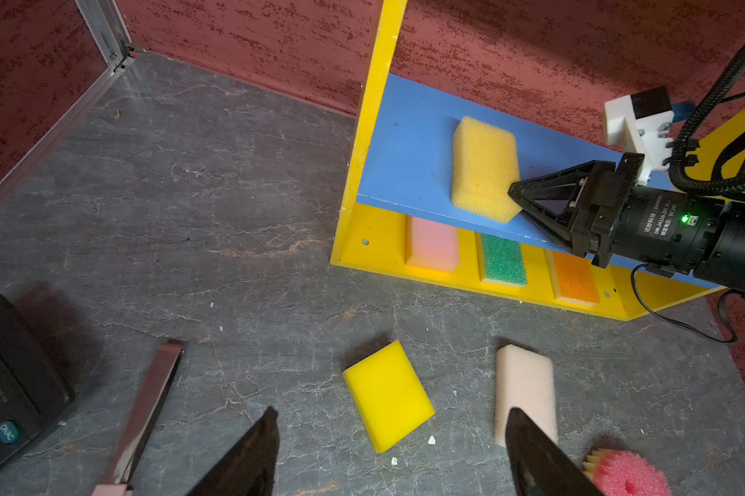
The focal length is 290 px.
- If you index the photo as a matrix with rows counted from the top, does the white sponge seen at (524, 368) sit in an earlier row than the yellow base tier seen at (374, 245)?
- no
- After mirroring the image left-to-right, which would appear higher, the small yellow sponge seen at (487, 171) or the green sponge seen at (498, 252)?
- the small yellow sponge
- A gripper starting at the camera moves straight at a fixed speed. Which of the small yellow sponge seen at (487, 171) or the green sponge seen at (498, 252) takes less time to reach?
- the small yellow sponge
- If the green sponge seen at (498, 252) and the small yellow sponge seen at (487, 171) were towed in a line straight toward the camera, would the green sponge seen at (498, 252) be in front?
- no
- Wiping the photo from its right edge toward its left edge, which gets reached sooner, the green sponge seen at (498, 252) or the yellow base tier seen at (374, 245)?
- the green sponge
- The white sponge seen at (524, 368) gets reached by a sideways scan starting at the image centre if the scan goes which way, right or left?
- right
